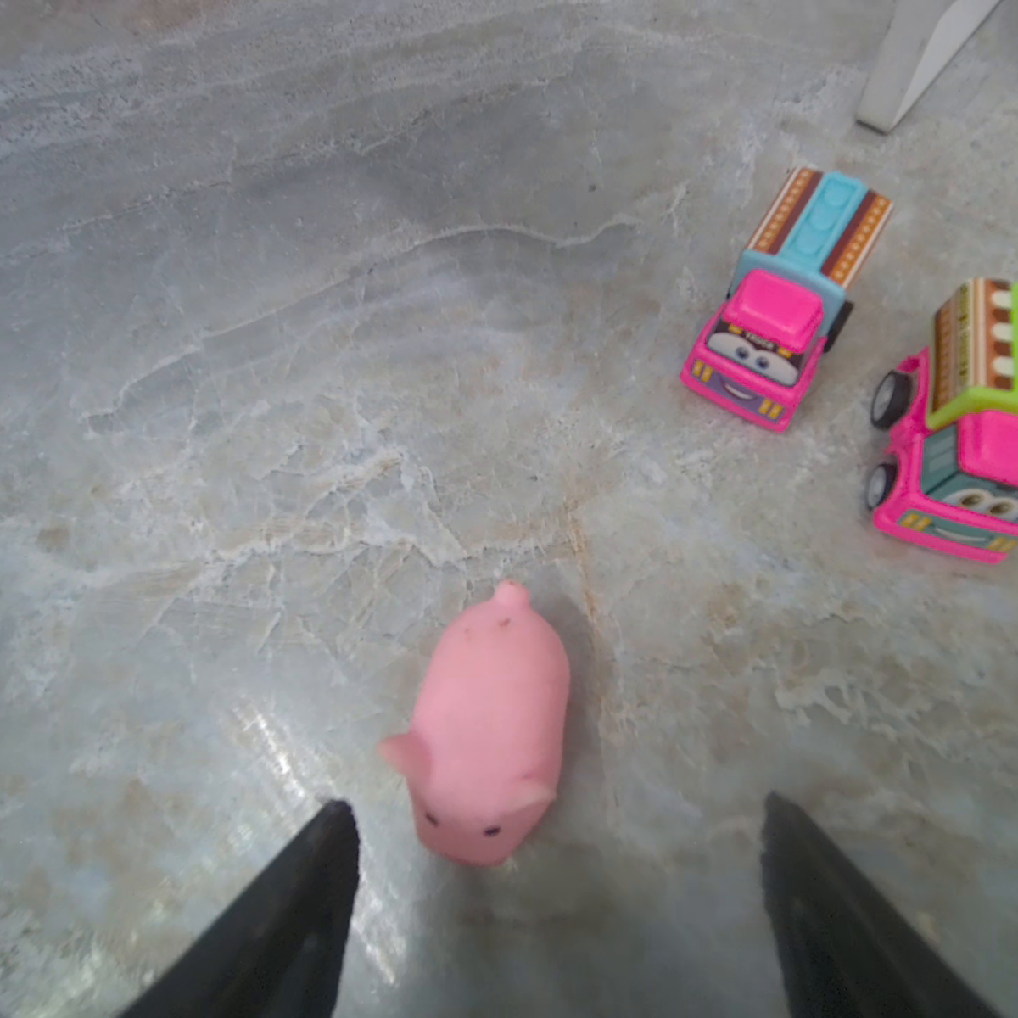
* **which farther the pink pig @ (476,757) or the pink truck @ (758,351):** The pink truck
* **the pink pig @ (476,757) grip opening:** 3.0cm
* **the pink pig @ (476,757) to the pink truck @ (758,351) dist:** 10.2cm
